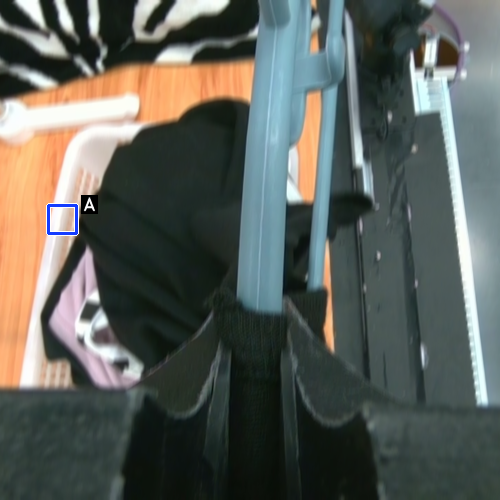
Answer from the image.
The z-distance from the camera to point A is 20 in.
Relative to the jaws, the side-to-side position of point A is 9 in to the left.
